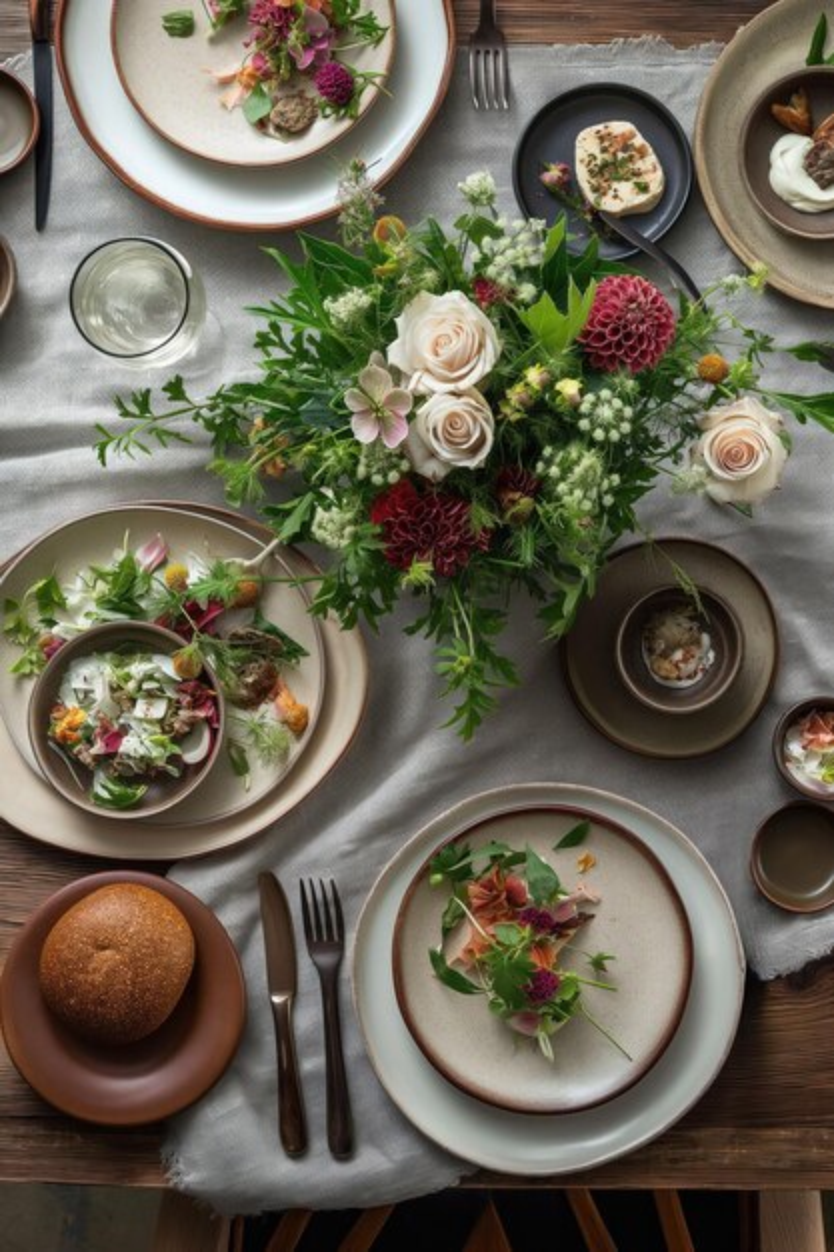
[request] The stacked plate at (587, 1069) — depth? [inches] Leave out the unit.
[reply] 57.7
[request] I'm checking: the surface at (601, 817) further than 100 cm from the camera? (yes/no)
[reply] yes
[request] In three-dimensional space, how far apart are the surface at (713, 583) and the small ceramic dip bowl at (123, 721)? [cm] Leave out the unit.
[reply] 43.5
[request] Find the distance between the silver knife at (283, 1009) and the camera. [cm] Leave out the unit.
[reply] 148.2
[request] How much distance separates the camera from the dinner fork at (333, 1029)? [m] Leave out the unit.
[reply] 1.480
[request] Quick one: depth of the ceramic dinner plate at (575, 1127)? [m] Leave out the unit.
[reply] 1.467
